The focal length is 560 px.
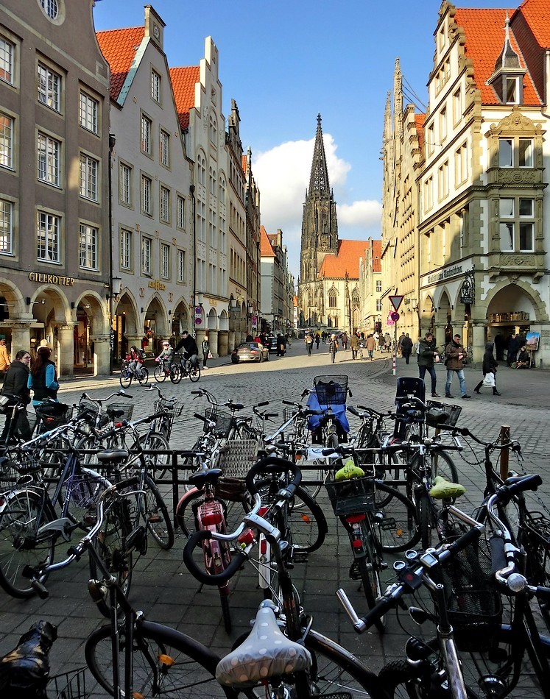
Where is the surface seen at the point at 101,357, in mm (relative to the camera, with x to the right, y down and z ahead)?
(-7609, 372, 24438)

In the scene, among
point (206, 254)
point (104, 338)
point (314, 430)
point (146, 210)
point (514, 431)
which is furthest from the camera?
point (206, 254)

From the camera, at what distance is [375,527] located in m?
3.99

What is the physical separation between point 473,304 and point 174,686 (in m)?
28.5

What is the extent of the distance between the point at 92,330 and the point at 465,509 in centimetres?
2194

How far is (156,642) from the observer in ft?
7.85

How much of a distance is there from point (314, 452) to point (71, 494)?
210cm

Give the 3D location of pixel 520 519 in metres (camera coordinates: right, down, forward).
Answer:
(1.53, 1.06, 3.46)

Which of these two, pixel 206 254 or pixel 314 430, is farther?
pixel 206 254

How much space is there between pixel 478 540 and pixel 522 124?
30420mm

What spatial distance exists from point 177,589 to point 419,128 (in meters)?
48.1

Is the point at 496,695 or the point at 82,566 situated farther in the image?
the point at 82,566

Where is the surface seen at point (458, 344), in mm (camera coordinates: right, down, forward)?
(5480, -143, 16609)

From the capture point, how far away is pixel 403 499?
452cm

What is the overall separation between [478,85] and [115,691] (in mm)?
33543

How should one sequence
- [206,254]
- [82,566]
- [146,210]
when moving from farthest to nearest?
[206,254]
[146,210]
[82,566]

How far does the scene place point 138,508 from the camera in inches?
170

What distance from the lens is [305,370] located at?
2838 centimetres

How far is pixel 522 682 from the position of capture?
9.55 ft

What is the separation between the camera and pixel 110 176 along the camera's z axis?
83.9 ft

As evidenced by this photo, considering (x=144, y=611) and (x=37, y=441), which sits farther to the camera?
(x=37, y=441)

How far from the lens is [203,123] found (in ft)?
131

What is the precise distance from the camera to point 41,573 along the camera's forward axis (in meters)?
3.14
